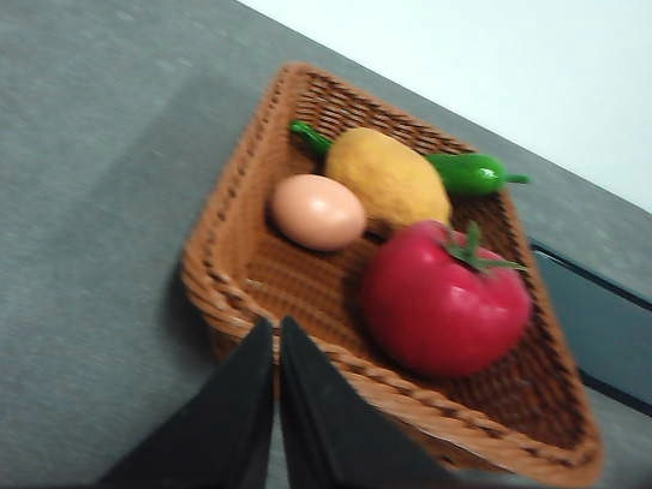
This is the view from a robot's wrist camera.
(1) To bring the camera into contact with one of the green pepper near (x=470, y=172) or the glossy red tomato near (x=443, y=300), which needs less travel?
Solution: the glossy red tomato
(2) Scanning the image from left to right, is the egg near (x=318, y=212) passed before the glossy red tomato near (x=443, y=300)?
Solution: yes
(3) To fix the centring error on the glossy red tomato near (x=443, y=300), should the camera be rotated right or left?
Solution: right
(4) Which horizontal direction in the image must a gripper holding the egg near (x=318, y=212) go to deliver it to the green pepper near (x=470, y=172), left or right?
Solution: right
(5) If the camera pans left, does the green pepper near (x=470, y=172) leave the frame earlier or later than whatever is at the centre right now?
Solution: earlier
